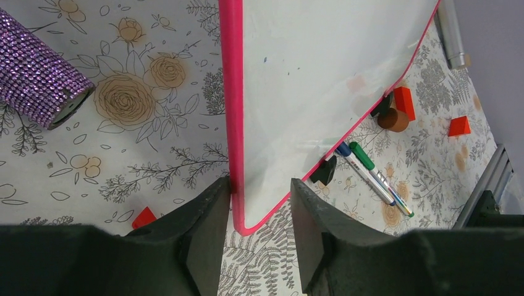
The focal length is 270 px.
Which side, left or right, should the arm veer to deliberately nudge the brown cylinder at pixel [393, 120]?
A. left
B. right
B. right
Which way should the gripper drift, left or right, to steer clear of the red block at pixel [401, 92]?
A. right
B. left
B. left
